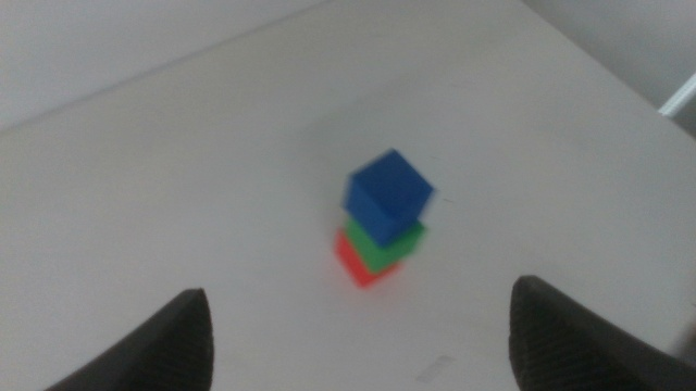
Operator: What's the distance between the surface at 183,163 and the surface at 425,324? Roughly is fine. Don't use digits.
Robot: Thirty-two centimetres
Operator: What's the distance between the surface at 404,352 and the surface at 604,76? Roughly is fine. Don't use digits.
Robot: Fifty-two centimetres
Operator: What's the distance between the surface at 109,141 and the surface at 623,129? Roughly is fine. Don't use digits.
Robot: Sixty-five centimetres
Operator: Tell me how far into the scene the surface at 115,211 sits, measured from the camera. Roughly is fine. Don't use digits.
Robot: Fifty-one centimetres
Operator: Give the depth of the surface at 623,129 relative to the camera. Roughly is fine. Don't use digits.
Robot: Sixty-seven centimetres
